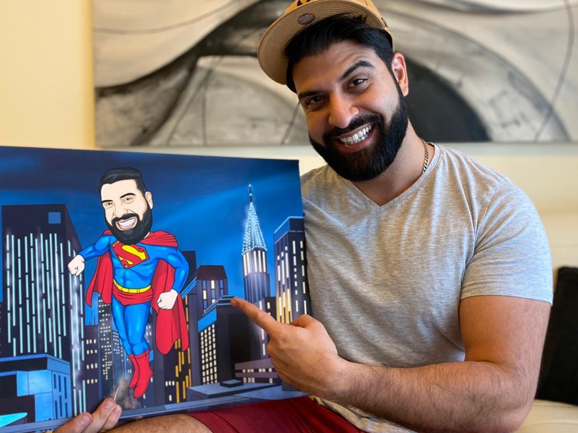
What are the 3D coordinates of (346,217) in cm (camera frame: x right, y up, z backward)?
(12, 0, -124)

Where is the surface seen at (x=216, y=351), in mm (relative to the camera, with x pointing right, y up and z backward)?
(-135, -250, -1083)

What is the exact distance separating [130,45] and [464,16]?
1157mm

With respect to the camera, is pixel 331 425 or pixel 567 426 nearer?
pixel 331 425

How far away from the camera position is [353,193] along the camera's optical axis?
4.14 feet

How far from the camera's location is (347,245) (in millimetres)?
1202

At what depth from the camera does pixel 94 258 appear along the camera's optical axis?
1.00 m

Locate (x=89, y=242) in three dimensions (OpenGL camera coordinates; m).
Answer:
(-0.34, -0.04, -1.00)

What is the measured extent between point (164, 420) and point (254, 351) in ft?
0.68

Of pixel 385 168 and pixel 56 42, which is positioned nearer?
pixel 385 168

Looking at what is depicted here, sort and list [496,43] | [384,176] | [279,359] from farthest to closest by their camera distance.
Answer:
[496,43], [384,176], [279,359]

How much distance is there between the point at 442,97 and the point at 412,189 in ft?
3.16

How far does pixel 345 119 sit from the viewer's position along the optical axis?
117cm

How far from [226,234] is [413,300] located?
0.38 m

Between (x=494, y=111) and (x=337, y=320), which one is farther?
(x=494, y=111)

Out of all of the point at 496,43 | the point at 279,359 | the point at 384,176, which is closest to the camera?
the point at 279,359

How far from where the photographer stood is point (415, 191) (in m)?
1.21

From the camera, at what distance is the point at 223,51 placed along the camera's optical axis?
6.75 ft

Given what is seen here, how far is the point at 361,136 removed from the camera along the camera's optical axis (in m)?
1.20

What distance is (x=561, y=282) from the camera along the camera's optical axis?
1.69 metres

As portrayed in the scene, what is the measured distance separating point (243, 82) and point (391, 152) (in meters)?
0.98

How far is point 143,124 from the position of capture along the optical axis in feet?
6.73

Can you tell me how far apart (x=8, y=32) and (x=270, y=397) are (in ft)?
5.51
